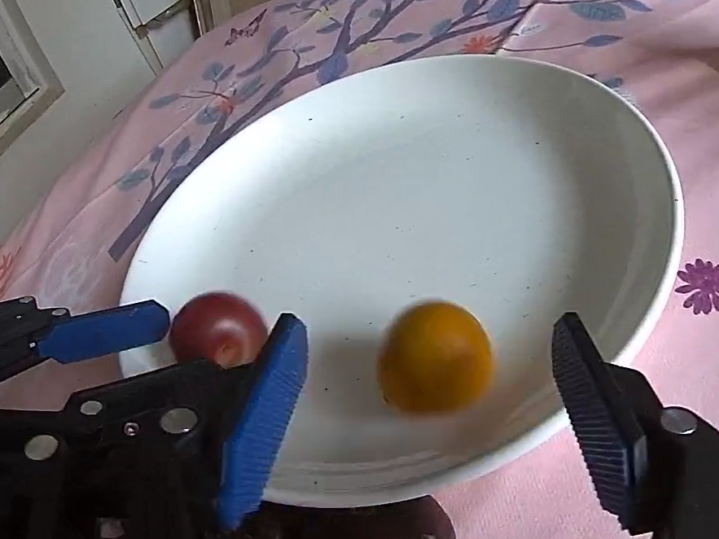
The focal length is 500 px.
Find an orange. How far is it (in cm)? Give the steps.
Location: (435, 362)
Edge pixels: (379, 357), (492, 357)
Size in pixels = 492 - 379 = 113 px
Physical size ≈ 3.6 cm
Depth = focal length · physical size / size in pixels = 500 · 3.6 / 113 = 15.9 cm
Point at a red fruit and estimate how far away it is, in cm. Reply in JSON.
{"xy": [217, 326], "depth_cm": 17.0}
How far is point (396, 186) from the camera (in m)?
0.26
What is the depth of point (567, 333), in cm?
10.6
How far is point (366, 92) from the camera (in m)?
0.30
